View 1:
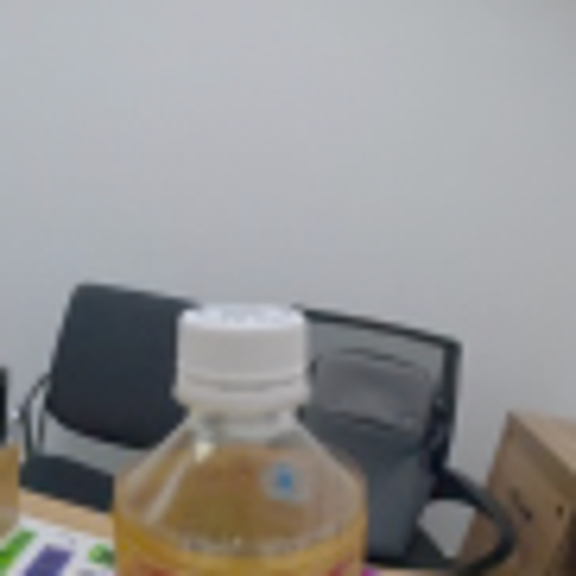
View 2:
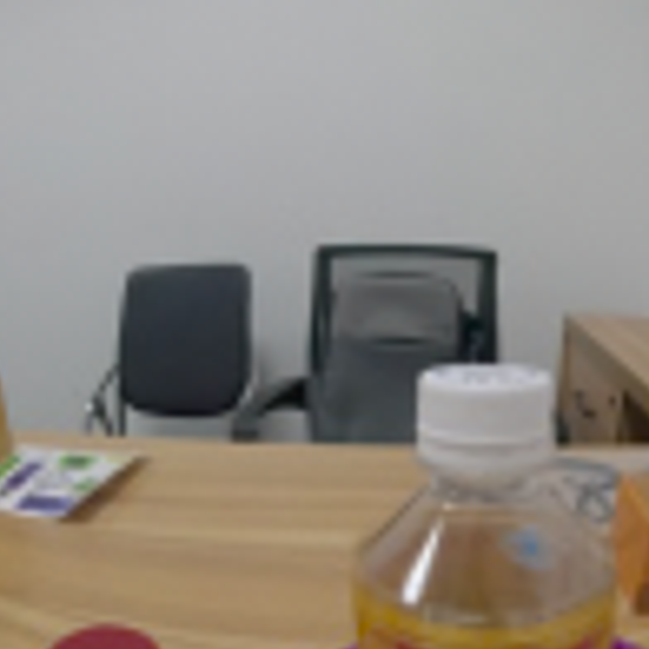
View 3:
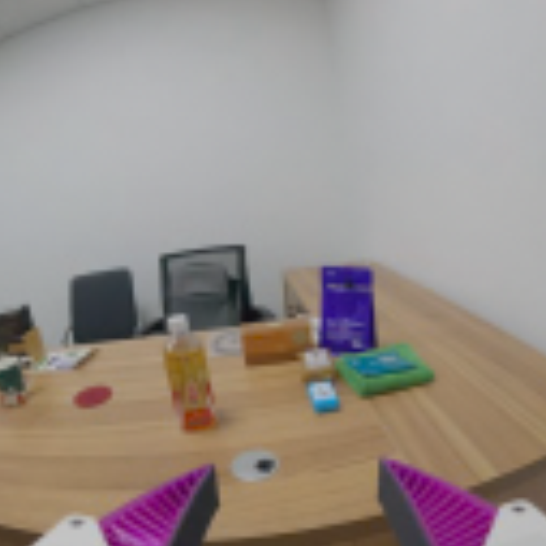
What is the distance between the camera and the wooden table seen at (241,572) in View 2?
Approximately 0.39 m.
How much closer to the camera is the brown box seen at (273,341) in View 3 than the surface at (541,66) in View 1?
0.69 m.
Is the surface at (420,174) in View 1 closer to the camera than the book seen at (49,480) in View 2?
No.
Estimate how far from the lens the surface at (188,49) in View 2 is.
Approximately 1.55 m.
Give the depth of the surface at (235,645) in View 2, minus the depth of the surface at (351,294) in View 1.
-1.23 m.
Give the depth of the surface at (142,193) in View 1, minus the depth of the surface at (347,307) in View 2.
0.33 m.
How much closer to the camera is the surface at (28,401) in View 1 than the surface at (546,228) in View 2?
0.23 m.
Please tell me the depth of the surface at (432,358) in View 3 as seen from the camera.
Approximately 0.74 m.
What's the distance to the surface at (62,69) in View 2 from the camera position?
Approximately 1.61 m.
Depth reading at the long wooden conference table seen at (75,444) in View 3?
Approximately 0.52 m.
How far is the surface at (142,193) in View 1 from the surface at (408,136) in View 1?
Approximately 0.76 m.
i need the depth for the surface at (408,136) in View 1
Approximately 1.50 m.
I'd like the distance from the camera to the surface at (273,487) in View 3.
Approximately 0.42 m.
